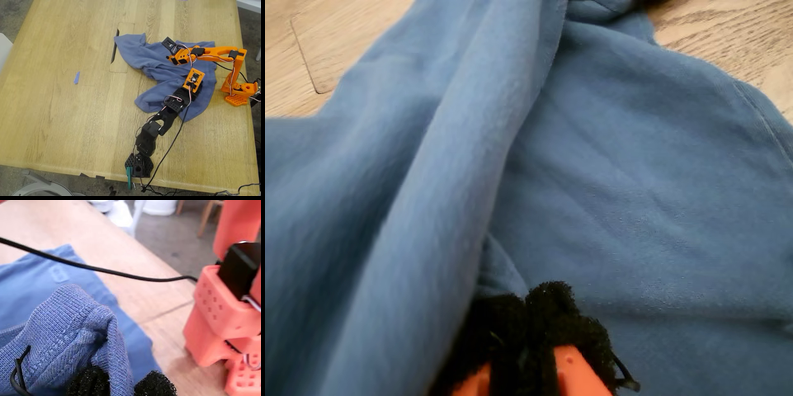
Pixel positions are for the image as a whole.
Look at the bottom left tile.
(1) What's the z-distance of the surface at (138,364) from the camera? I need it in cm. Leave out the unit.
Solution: 20.9
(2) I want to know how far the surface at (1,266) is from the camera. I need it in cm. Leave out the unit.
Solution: 32.0
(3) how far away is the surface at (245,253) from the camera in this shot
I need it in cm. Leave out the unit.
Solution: 13.6
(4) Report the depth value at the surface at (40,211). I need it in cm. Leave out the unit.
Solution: 51.8
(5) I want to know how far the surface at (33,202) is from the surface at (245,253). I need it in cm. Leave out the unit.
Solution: 56.1
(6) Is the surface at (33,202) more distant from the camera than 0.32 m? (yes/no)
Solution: yes
